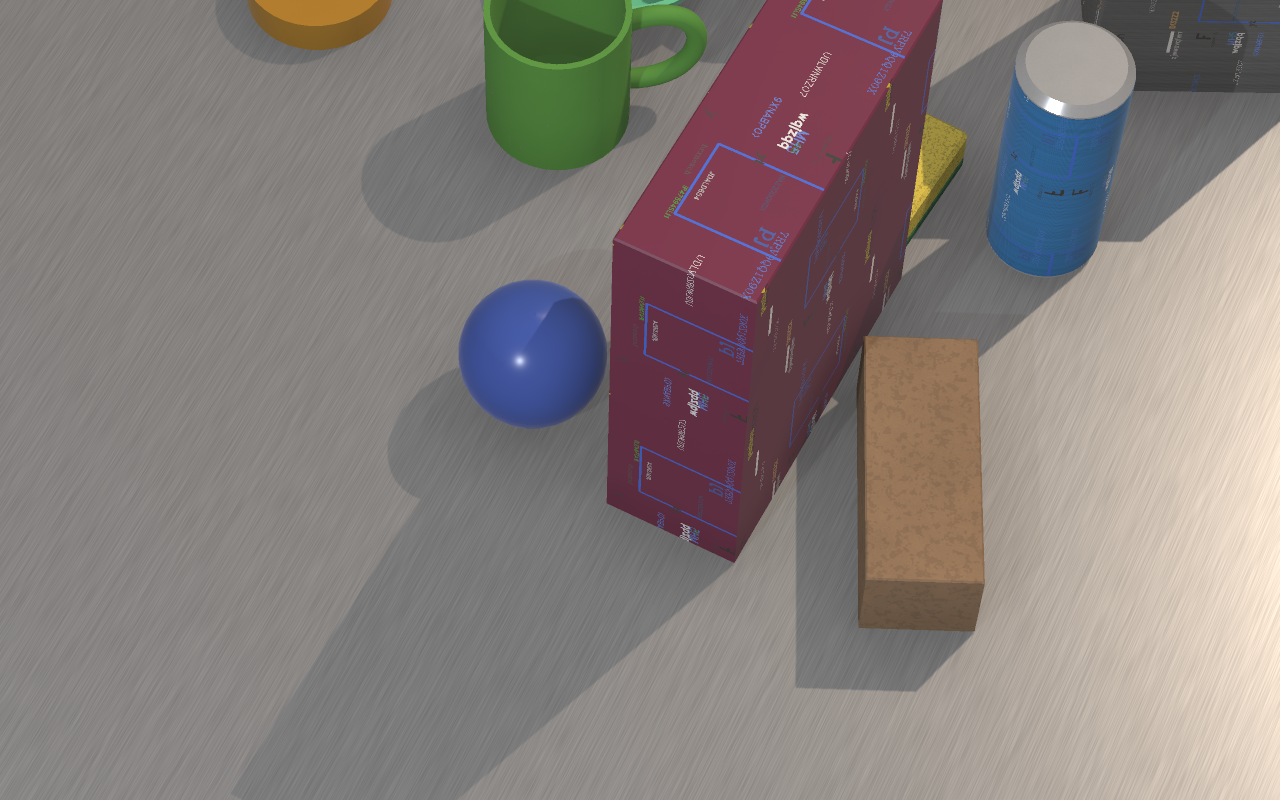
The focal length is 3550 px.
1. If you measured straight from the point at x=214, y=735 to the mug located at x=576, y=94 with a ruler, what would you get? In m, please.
0.34 m
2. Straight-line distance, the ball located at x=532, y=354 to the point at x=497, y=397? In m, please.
0.03 m
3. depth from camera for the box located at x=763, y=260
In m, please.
1.40 m
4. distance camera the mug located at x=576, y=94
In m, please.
1.63 m
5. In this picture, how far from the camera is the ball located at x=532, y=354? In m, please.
1.55 m
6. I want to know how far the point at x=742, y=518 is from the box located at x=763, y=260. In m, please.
0.18 m
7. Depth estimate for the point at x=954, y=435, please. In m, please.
1.56 m
